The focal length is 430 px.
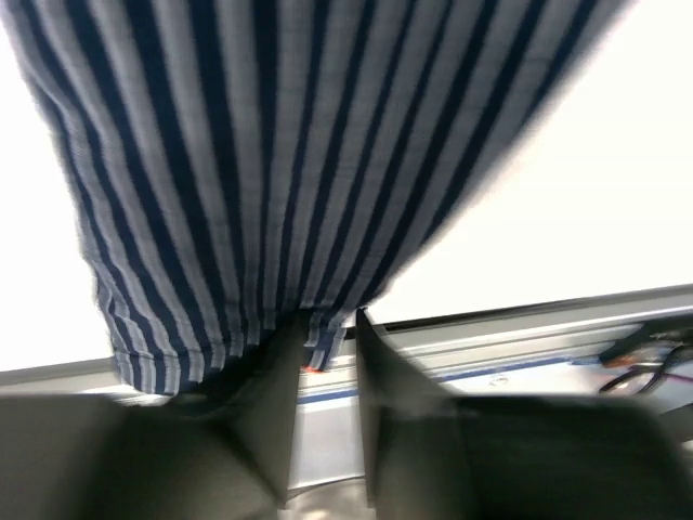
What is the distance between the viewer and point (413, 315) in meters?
0.193

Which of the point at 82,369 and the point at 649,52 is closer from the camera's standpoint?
the point at 649,52

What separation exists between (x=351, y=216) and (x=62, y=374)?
174 millimetres

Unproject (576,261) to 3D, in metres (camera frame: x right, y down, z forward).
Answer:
(0.097, -0.001, 0.176)

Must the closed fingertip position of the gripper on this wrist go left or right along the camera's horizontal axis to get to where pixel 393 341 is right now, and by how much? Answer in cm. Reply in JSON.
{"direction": "right", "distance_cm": 3.1}

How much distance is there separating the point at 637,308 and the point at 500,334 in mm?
89

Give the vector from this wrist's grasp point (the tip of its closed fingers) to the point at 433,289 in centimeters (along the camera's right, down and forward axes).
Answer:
(4.2, -0.7, 2.5)

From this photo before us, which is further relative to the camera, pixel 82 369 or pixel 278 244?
pixel 82 369

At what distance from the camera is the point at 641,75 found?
0.328 ft

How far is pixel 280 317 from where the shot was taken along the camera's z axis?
5.04 inches

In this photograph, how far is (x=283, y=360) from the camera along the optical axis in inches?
4.27

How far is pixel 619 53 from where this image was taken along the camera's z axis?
0.094 m

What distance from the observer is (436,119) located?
0.082 meters

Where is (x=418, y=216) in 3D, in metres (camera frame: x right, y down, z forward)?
(0.018, -0.012, 0.103)

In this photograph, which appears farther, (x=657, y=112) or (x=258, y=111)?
(x=657, y=112)

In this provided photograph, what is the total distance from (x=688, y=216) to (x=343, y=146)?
152 millimetres

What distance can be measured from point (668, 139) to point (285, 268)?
115 mm

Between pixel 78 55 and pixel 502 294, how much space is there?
0.175m

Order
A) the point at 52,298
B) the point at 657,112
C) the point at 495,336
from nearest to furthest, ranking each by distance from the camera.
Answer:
the point at 657,112 → the point at 52,298 → the point at 495,336

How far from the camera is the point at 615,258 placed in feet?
0.591

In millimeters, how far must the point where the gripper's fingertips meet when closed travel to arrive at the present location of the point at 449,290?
57

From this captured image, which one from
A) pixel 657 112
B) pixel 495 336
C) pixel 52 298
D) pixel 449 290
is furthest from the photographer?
pixel 495 336

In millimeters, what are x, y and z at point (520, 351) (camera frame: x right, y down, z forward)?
(115, 56, 276)

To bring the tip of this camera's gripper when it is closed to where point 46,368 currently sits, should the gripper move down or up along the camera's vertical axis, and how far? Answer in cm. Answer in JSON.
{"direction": "down", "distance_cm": 2.9}

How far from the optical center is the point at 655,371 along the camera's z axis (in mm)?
332

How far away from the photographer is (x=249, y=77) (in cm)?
7.0

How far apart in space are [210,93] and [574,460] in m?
0.071
